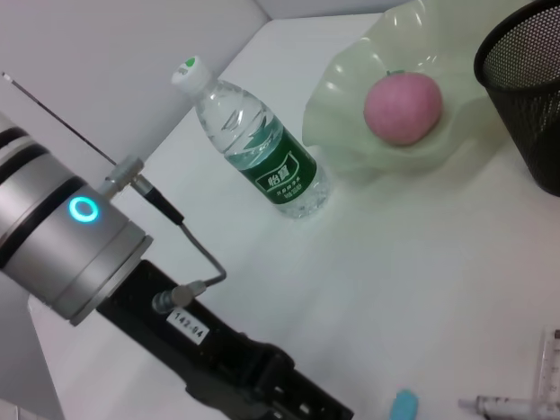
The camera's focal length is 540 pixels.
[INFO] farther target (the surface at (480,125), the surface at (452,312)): the surface at (480,125)
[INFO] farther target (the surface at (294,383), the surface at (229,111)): the surface at (229,111)
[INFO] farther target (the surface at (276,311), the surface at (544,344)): the surface at (276,311)
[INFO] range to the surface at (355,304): 42.2 cm
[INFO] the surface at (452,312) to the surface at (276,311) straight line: 16.2 cm
